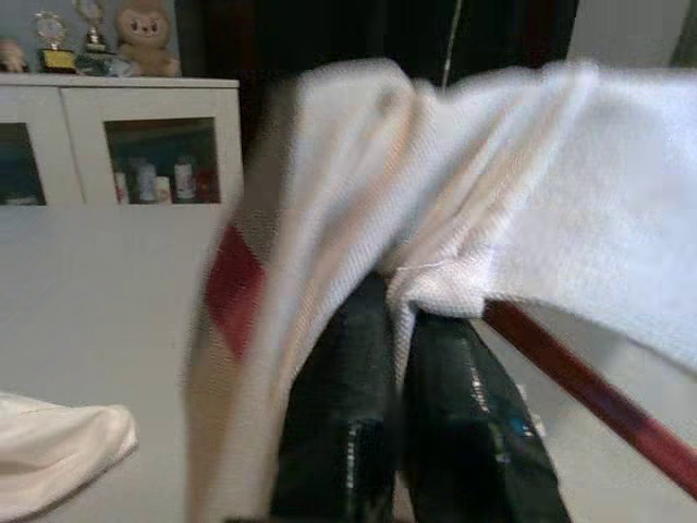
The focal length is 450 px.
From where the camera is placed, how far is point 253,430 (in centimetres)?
7.4

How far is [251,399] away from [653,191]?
0.091 metres

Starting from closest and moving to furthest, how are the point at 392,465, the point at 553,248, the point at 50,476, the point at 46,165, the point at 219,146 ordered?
the point at 392,465, the point at 553,248, the point at 50,476, the point at 46,165, the point at 219,146

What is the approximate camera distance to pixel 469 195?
3.47 inches

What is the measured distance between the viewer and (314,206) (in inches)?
3.46

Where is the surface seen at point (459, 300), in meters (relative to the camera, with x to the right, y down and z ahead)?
(0.018, 0.006, 0.072)

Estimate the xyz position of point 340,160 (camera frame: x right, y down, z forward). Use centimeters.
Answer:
(-0.2, -2.0, 9.1)

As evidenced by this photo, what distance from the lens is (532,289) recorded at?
78mm

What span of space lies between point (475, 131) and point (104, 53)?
1352mm

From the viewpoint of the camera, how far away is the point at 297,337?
76 mm

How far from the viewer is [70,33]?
109.0 centimetres

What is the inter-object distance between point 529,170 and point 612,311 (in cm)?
3.1

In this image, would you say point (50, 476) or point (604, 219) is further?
point (50, 476)

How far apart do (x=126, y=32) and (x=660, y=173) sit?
1.373 m

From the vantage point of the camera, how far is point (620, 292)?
0.081 m

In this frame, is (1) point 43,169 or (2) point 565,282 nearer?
(2) point 565,282

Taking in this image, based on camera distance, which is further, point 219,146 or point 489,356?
point 219,146

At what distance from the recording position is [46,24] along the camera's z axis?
1.044 meters

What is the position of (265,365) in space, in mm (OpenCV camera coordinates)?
(-15, 18, 76)

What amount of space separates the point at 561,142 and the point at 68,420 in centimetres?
27.8

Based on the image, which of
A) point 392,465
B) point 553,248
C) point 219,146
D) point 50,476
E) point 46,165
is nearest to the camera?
point 392,465

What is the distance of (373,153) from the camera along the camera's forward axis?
9.1 centimetres
